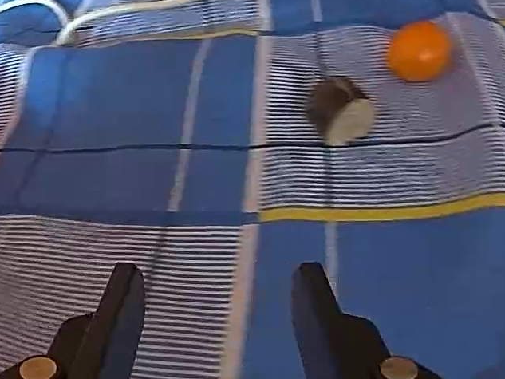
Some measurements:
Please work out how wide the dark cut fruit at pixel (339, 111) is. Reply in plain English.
From the image, the width of the dark cut fruit at pixel (339, 111) is estimated at 30 mm.

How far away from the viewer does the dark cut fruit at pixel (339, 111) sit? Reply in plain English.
Along the camera's viewing axis, the dark cut fruit at pixel (339, 111) is 236 mm out.

